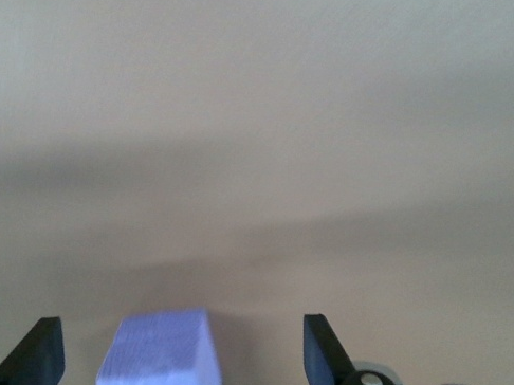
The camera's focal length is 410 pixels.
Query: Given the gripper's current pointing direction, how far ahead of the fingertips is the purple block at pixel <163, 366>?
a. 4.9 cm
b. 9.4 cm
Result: a
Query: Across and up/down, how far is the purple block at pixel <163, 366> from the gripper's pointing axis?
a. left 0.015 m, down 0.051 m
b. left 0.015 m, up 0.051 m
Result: a
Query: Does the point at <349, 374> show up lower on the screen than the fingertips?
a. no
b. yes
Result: b
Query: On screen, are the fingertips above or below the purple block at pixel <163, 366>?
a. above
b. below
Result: a
